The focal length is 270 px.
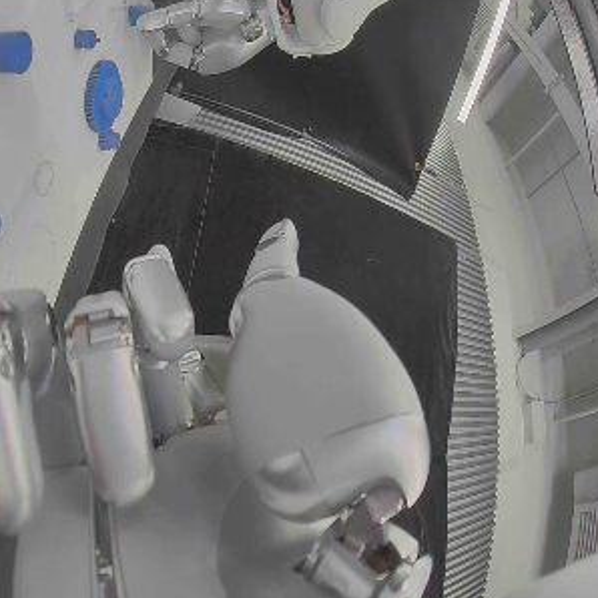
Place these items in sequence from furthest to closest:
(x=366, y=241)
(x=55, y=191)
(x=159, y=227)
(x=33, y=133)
(x=366, y=241)
(x=159, y=227)
(x=55, y=191)
(x=33, y=133)

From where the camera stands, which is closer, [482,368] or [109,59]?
[109,59]

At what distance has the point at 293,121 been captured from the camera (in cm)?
100.1

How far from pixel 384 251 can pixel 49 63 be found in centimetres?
108.8

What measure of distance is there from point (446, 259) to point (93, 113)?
1.369 meters

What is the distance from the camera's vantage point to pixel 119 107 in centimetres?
21.3

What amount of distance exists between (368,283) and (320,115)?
0.567m

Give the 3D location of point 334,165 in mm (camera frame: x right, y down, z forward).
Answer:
(162, -453, 1116)

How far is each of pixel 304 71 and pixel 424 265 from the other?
0.809m

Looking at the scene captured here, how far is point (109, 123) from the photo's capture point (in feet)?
0.687

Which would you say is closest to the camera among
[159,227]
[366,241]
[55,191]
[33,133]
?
[33,133]

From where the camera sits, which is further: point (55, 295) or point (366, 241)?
point (366, 241)

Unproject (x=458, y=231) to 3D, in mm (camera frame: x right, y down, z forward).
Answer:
(900, -273, 1389)

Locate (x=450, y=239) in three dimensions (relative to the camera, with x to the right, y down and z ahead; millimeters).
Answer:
(767, -216, 1265)

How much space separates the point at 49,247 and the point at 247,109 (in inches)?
37.11

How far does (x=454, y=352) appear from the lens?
1127mm

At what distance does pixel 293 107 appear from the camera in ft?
3.174

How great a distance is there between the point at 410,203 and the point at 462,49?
0.636m

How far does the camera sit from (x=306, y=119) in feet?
3.301

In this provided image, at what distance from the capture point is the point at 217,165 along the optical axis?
34.61 inches

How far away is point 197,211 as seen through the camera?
0.825 meters

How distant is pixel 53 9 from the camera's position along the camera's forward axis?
0.088m
